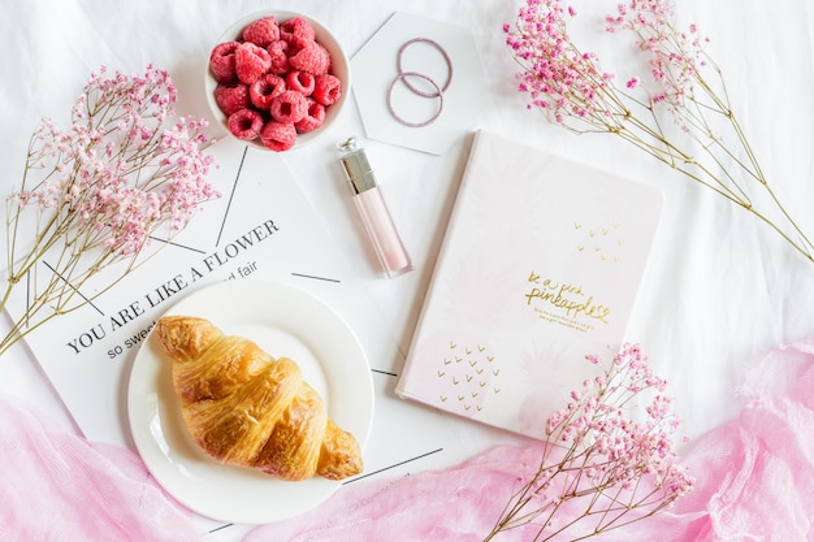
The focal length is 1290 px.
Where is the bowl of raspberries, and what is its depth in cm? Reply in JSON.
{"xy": [277, 79], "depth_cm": 90.9}
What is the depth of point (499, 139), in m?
0.980
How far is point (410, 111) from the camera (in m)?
0.985
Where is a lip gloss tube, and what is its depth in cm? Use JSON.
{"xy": [373, 209], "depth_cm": 96.4}
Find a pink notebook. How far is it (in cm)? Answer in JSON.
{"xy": [528, 285], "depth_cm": 98.6}
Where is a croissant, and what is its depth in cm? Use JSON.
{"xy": [252, 404], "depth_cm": 89.7}
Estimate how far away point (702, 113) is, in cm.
101.4
